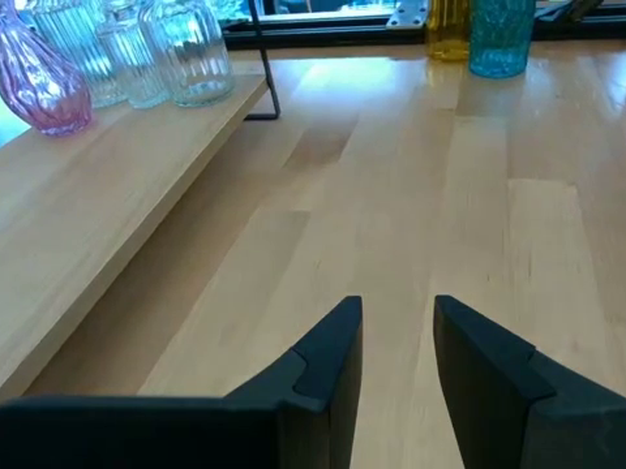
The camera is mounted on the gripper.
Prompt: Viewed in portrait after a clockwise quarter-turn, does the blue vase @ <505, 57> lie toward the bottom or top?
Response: Bottom

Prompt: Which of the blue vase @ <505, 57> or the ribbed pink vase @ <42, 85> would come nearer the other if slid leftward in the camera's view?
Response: The blue vase

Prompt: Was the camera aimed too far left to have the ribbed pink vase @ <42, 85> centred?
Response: No

